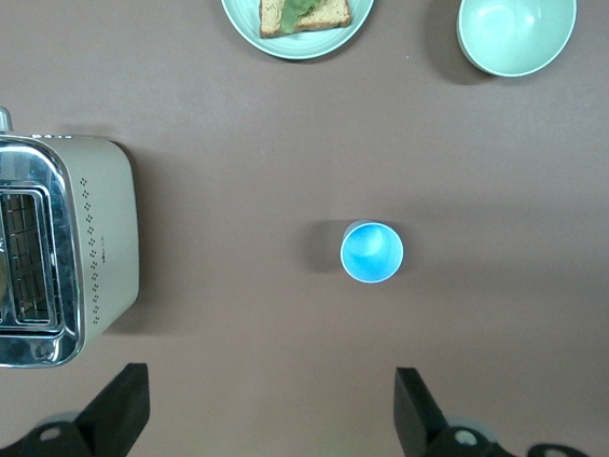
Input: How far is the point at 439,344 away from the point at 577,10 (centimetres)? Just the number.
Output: 48.9
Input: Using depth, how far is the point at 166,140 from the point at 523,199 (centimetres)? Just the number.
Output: 50.6
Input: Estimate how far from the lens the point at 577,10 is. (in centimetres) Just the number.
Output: 54.1
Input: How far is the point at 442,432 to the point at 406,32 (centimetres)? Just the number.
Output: 54.5
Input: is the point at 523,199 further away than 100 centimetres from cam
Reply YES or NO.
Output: NO
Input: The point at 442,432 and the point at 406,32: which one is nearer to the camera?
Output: point at 442,432
